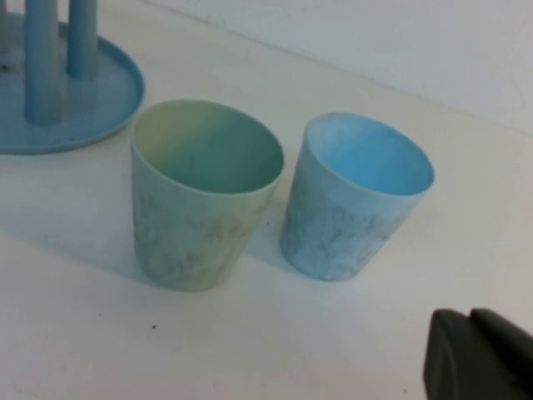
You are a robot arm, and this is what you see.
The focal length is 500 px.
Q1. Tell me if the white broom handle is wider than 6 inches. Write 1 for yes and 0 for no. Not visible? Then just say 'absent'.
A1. absent

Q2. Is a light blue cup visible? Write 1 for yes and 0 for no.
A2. 1

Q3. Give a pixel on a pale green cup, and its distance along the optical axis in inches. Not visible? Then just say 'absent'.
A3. <201, 192>, 8.8 inches

